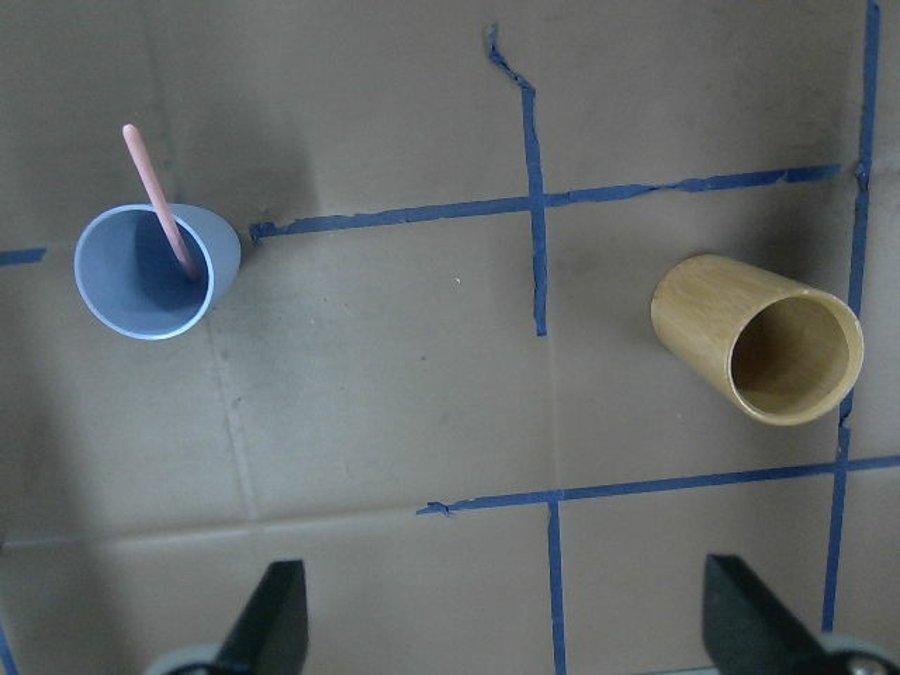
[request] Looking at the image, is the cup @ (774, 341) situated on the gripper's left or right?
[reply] right
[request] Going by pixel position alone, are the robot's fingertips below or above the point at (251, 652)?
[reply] above
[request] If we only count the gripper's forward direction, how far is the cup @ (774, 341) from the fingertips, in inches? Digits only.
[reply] 11.5
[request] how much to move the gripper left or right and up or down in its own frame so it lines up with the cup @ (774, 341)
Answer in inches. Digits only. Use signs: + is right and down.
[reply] [8.2, -1.1]
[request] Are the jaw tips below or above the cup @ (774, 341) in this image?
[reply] below
